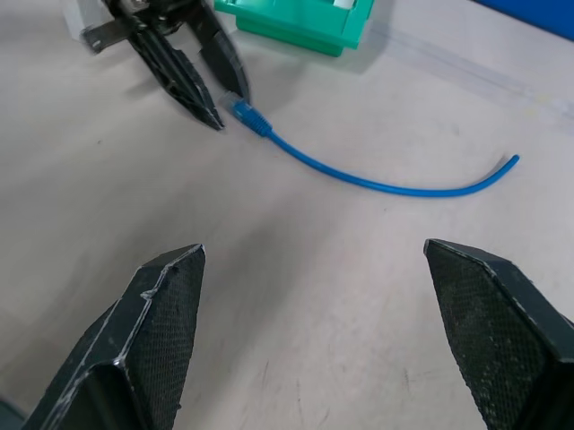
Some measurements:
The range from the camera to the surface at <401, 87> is 27.8 centimetres.
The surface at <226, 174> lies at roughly 20.6 centimetres from the camera.
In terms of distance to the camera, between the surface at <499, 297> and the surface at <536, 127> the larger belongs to the surface at <536, 127>.
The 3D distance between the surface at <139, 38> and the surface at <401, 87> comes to 19.2 centimetres.
